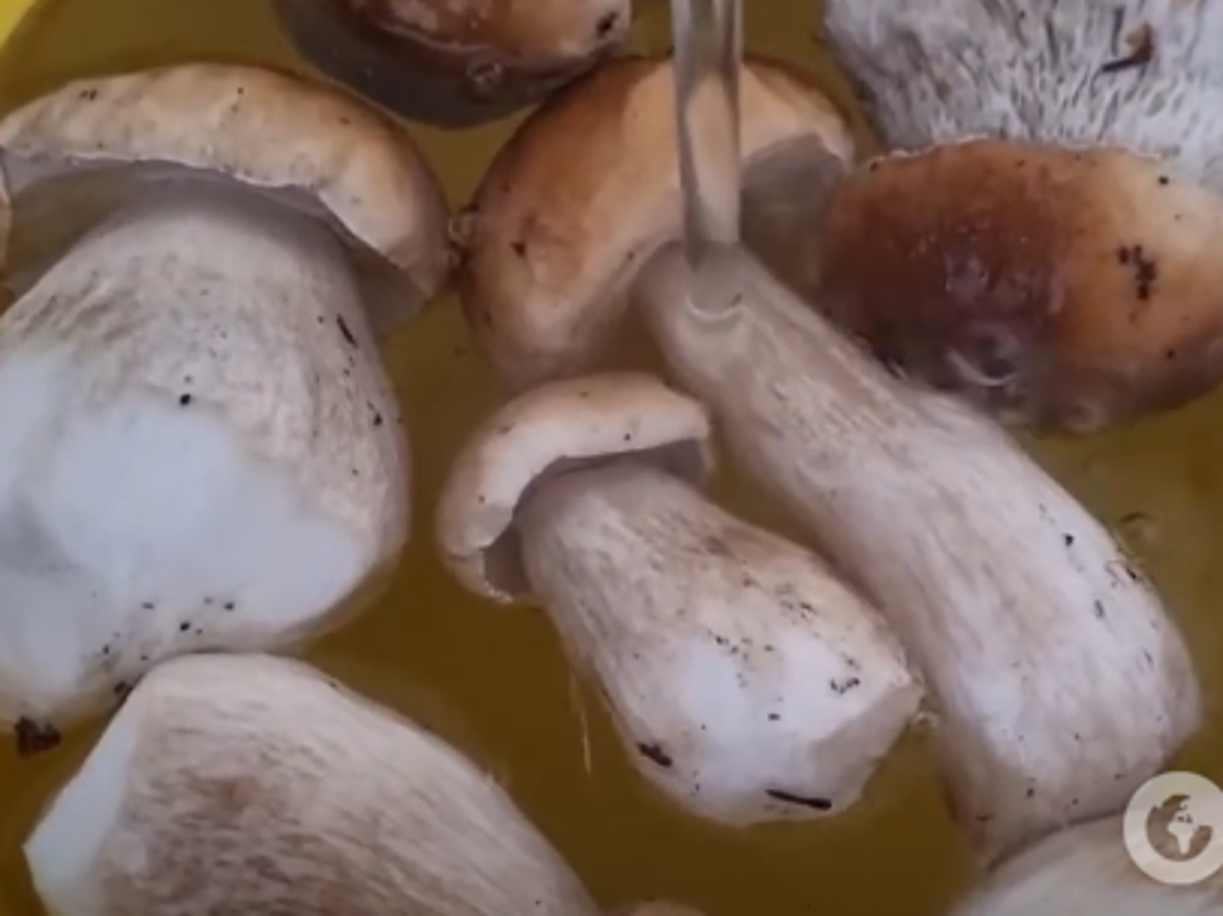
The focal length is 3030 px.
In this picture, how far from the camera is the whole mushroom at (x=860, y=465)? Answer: 45.9 cm
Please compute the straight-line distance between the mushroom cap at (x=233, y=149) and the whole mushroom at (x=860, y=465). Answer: 10.4 cm
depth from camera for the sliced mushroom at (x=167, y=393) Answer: 42.8 cm
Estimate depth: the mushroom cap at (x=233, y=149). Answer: 43.5 cm
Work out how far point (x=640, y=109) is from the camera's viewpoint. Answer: 45.7 cm
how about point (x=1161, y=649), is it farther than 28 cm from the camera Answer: yes
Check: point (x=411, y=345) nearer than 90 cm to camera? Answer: yes
